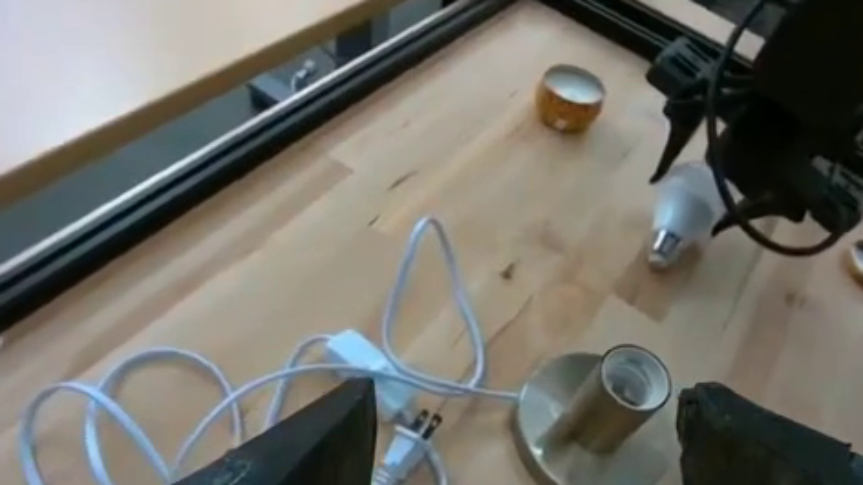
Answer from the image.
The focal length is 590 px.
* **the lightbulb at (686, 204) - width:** 52 mm
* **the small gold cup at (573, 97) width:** 58 mm
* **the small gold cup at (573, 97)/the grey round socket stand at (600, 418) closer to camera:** the grey round socket stand
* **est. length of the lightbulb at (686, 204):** 80 mm
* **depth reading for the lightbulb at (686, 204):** 468 mm
